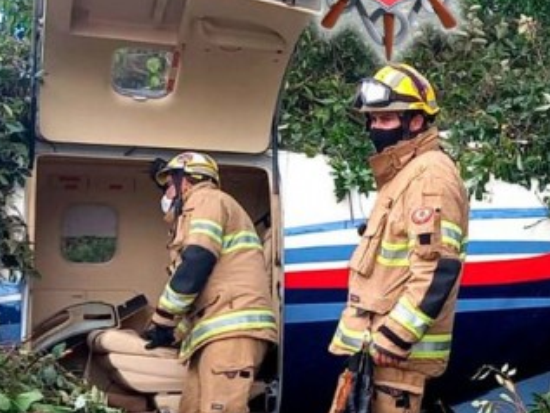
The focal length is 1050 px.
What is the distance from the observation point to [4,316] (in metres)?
5.35

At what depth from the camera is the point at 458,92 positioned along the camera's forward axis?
22.6 feet

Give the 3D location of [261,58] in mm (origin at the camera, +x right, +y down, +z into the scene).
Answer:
(-73, -822, 5838)

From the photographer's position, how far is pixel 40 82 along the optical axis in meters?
5.51

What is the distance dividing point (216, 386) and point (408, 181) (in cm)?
153

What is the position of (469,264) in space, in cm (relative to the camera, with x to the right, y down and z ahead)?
(104, 31, 554)

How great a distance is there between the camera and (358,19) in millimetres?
7336

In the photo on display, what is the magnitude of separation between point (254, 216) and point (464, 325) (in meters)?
1.84

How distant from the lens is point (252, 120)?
608 centimetres

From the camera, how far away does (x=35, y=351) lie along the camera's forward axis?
524 cm

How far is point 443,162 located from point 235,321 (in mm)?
1460

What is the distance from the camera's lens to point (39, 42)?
210 inches

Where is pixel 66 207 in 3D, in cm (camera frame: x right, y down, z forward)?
(-128, 0, 670)

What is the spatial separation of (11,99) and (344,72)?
8.94 feet

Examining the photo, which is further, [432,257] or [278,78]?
[278,78]

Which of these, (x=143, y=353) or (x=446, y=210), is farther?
(x=143, y=353)

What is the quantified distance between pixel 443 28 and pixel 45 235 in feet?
10.0

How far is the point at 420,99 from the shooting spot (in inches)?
184

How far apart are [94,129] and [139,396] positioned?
1.56 metres

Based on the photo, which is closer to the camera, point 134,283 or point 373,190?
point 373,190

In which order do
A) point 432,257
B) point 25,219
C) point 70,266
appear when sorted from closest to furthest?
point 432,257, point 25,219, point 70,266

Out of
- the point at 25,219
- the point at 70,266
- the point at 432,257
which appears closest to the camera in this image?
the point at 432,257

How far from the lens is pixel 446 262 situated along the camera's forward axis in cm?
433
